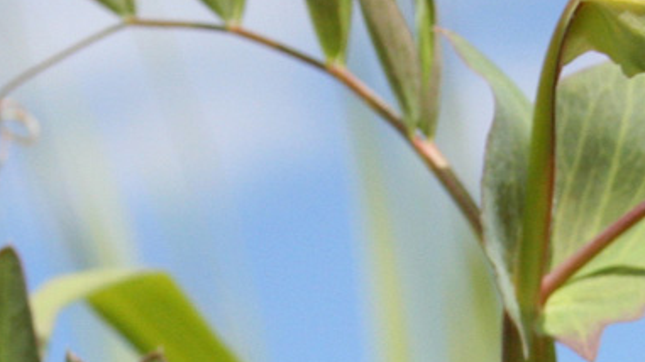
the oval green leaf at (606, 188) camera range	31 centimeters
